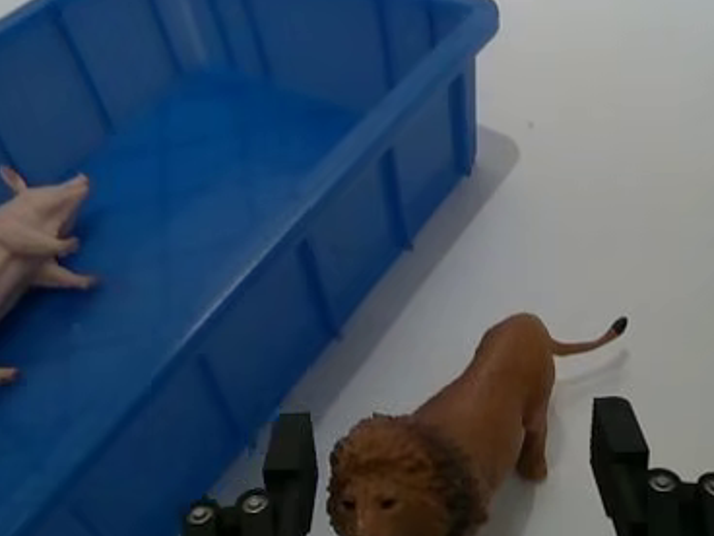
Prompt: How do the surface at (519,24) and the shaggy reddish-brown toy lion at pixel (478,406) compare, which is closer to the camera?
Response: The shaggy reddish-brown toy lion at pixel (478,406).

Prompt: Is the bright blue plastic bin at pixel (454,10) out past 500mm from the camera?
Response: No.

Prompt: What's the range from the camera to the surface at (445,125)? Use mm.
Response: 282mm.

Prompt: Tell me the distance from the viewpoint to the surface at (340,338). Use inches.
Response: 10.7in.

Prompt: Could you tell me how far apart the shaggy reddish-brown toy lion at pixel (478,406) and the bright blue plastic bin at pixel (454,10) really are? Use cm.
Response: 15.6cm.

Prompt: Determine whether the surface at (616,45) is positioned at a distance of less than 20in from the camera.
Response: Yes.

